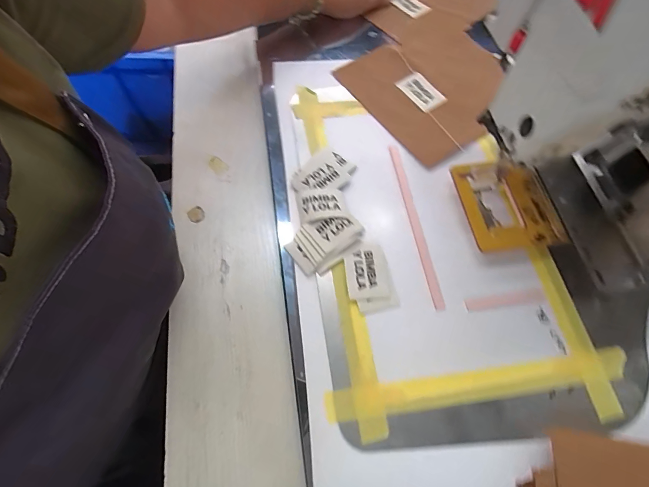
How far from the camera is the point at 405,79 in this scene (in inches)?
17.34

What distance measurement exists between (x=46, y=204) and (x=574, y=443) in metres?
0.493

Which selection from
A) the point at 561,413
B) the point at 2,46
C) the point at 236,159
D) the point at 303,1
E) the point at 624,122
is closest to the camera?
the point at 2,46

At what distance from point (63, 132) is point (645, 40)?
1.129 ft

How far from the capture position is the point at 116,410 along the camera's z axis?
0.756 ft

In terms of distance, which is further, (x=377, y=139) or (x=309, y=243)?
(x=377, y=139)

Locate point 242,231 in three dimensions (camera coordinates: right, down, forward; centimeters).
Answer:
(-8.9, -1.3, 35.6)

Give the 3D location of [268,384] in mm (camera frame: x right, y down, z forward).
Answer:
(-52, 129, 302)

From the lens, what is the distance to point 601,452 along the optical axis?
12.75 inches

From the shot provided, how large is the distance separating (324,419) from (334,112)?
0.344 meters

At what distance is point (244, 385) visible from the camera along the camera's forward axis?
29.9 centimetres

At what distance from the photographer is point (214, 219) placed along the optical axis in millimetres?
365

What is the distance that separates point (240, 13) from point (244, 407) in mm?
410

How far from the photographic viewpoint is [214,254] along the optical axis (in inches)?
13.69

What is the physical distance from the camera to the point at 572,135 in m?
0.262

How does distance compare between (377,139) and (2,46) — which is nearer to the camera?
(2,46)

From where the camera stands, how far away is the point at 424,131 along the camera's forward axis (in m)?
0.406

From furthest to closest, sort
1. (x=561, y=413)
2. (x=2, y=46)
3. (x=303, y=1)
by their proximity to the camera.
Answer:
1. (x=303, y=1)
2. (x=561, y=413)
3. (x=2, y=46)

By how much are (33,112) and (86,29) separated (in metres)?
0.108

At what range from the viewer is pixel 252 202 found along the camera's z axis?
0.372m

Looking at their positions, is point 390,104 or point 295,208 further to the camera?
point 390,104

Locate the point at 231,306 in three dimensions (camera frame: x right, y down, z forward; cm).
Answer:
(-9.2, 6.3, 32.7)

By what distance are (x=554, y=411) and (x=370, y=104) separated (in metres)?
0.381
